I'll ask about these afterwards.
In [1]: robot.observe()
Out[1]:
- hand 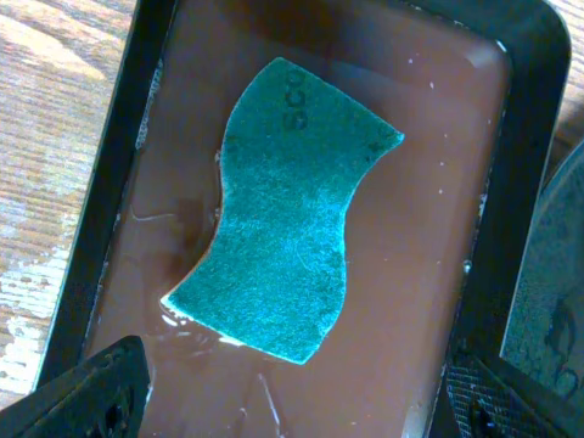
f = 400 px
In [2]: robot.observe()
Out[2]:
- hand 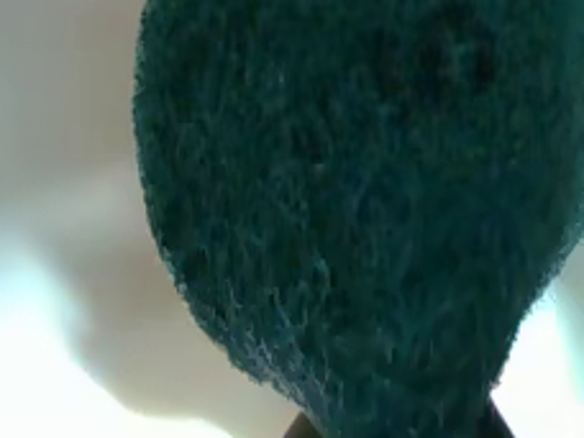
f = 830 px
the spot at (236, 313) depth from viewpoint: 0.081 m.
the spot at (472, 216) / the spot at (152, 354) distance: 0.079 m.
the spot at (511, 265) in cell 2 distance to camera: 0.074 m.
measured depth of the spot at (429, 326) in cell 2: 0.074 m.
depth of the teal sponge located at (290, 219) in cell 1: 0.169 m.
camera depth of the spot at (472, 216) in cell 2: 0.074 m.
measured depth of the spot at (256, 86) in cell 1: 0.166 m.
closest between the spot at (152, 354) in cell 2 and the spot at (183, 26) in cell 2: The spot at (183, 26) in cell 2.
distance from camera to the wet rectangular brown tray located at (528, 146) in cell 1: 0.189 m.
